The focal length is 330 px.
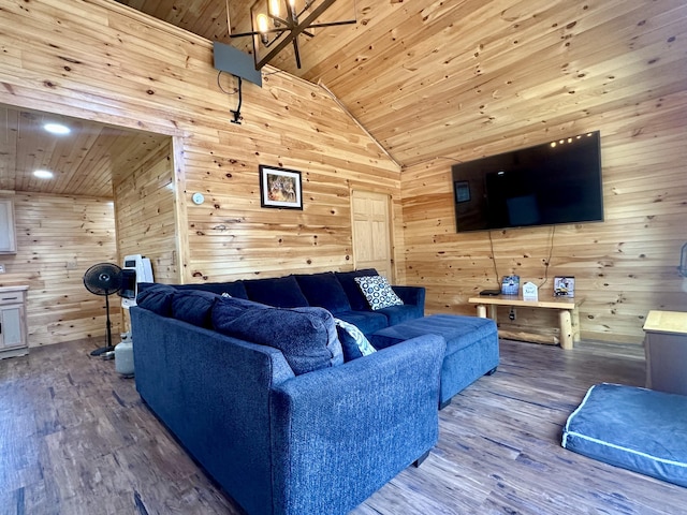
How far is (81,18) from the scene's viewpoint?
2.47 meters

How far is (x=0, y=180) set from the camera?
441 centimetres

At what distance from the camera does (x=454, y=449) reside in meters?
1.76

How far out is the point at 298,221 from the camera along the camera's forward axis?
12.6ft

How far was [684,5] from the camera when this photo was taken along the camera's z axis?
7.74ft

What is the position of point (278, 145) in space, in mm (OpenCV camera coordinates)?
(-723, -1249, 3686)

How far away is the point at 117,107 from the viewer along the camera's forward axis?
262 centimetres

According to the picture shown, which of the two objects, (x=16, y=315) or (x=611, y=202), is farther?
(x=16, y=315)

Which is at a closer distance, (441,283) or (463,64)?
(463,64)

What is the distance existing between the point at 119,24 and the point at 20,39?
0.67 meters

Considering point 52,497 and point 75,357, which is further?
point 75,357

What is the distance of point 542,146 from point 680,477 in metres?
3.19

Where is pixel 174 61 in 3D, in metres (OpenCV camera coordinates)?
(-1.49, -1.73, 2.92)

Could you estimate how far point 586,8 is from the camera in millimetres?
2557

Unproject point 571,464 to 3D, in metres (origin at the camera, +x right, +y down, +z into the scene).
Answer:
(1.11, 1.00, 1.61)

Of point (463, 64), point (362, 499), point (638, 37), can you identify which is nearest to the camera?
point (362, 499)

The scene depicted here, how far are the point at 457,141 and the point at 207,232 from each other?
3238mm

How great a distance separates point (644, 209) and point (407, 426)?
11.0 ft

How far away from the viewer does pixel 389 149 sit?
4891mm

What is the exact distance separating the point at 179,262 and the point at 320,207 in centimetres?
177

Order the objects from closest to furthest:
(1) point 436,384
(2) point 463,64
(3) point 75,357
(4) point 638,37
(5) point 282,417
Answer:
(5) point 282,417 < (1) point 436,384 < (4) point 638,37 < (2) point 463,64 < (3) point 75,357

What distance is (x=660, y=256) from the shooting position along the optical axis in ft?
10.3

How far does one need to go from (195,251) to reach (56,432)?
1.56 meters
